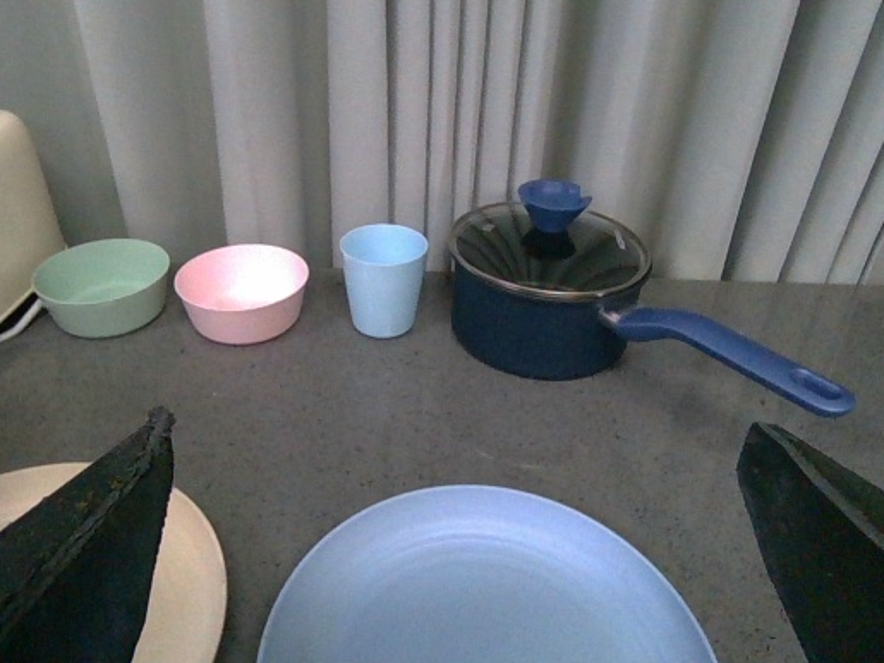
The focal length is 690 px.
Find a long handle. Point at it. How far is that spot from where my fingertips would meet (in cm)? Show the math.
Where the fingertips would meet: at (448, 442), depth ≈ 10.0 cm
Long handle: at (804, 387), depth ≈ 41.0 cm
Ahead = object depth − fingertip depth = 41.0 − 10.0 = 31.0 cm
Right of the fingertips ≈ 23.9 cm
Down from the fingertips ≈ 3.7 cm
Distance = √(ahead² + right² + down²) = √(31.0² + 23.9² + 3.7²) = 39.3 cm
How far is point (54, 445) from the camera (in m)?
0.48
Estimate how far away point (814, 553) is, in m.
0.09
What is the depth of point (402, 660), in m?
0.35
